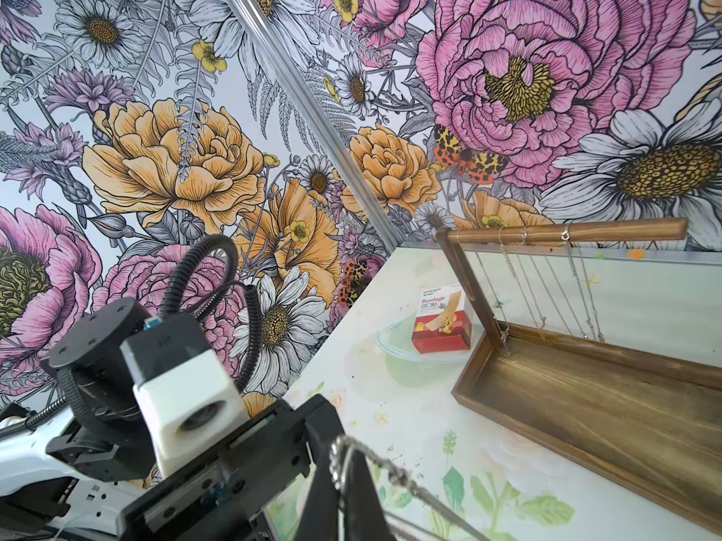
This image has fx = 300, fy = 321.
Input: The brown wooden stand at (618, 413) — depth?
A: 795 millimeters
B: 402 millimeters
Output: B
Input: What distance separates the red bandage box at (443, 323) from the spot at (641, 502)?
A: 176 millimeters
B: 328 millimeters
Output: B
Input: What is the depth value of the red bandage box at (443, 323)?
A: 170 millimeters
B: 602 millimeters
C: 320 millimeters
Output: B
Input: Which object has the greater depth, the spot at (431, 167) or the spot at (455, 232)?
A: the spot at (455, 232)
B: the spot at (431, 167)
Output: B
Input: closer one? the spot at (641, 502) / the spot at (459, 502)
A: the spot at (459, 502)
B: the spot at (641, 502)
Output: B
